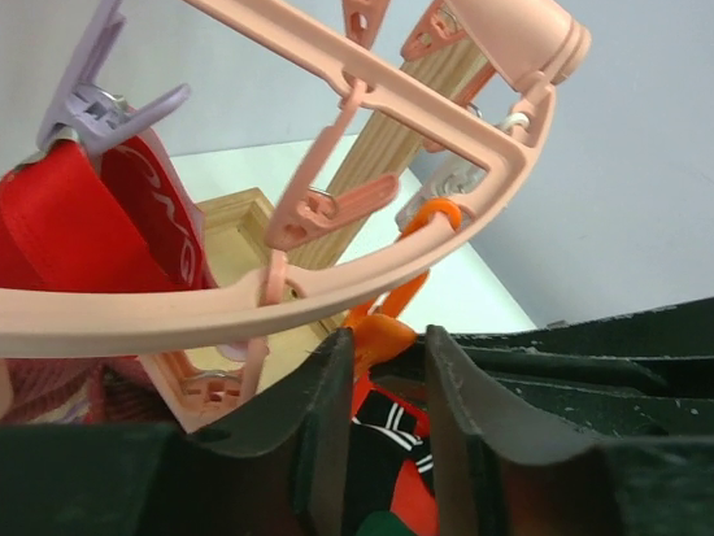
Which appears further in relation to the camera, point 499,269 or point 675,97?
point 499,269

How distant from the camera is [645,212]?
0.662 meters

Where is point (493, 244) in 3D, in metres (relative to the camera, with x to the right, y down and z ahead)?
(0.228, -0.039, 0.832)

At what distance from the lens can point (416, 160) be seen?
88.9 cm

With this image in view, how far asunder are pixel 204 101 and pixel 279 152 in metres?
0.156

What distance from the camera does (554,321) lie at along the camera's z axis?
79.2cm

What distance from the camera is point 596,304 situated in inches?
29.16

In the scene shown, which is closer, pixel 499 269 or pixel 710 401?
pixel 710 401

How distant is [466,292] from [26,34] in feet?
1.900

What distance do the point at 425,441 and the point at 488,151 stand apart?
43.7cm

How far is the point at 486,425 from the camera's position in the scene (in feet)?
0.262

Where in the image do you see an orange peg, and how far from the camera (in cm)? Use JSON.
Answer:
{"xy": [384, 332], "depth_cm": 15.3}

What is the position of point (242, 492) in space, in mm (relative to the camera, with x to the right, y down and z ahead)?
(-11, 22, 49)

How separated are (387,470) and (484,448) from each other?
0.469 meters

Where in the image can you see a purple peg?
(94, 92)

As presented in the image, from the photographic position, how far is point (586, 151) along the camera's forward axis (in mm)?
698

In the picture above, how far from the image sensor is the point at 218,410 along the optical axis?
140 millimetres

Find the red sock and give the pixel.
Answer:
[53,222]

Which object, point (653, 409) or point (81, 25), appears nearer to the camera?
point (653, 409)

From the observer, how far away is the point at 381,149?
1.384 ft
